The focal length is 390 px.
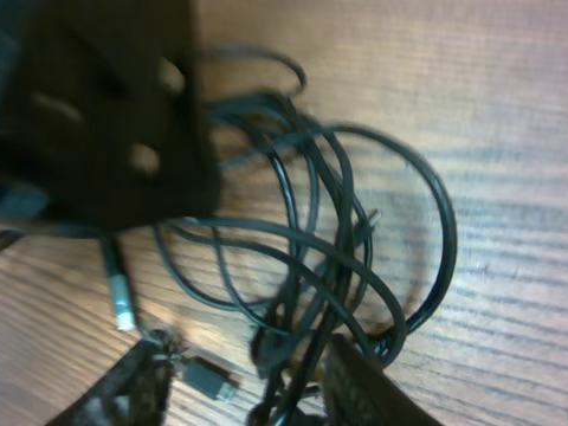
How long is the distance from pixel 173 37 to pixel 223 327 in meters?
0.14

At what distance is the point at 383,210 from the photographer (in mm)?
186

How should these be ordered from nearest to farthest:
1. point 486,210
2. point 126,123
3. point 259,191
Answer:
1. point 126,123
2. point 486,210
3. point 259,191

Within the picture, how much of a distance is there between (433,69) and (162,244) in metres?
0.16

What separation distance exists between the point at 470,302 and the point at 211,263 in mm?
123

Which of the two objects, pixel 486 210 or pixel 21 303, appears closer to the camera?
pixel 486 210

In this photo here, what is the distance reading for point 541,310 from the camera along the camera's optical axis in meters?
0.17

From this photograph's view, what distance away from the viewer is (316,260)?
0.19m

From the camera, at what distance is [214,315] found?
195 mm

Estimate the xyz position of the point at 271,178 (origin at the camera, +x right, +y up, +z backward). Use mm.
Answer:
(-7, 18, -200)

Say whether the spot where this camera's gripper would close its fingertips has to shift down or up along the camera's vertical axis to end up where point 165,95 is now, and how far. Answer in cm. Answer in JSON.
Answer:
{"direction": "up", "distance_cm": 6.3}

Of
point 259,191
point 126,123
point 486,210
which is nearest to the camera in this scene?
point 126,123

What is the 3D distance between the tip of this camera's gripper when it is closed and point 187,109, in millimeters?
66

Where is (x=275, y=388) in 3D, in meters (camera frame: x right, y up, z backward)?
(-0.004, -0.081, -0.176)

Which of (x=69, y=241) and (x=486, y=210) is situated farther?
(x=69, y=241)

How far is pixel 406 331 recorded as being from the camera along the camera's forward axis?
6.57 inches

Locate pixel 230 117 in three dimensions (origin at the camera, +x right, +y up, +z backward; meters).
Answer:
(-0.029, 0.051, -0.205)

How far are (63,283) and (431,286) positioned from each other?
20.0 cm

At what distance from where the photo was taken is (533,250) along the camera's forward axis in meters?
0.17

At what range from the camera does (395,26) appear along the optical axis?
0.20m

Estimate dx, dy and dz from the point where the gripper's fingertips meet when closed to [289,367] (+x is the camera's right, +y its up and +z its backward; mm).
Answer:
(10, -37, -84)

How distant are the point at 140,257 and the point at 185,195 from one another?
11.3 cm

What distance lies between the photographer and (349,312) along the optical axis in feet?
0.54

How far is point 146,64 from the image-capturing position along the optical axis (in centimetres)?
8.0

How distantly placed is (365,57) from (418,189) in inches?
2.93

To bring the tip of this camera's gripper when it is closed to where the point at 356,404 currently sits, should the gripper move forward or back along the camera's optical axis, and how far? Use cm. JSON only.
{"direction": "back", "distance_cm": 2.5}

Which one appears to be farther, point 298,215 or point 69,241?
point 69,241
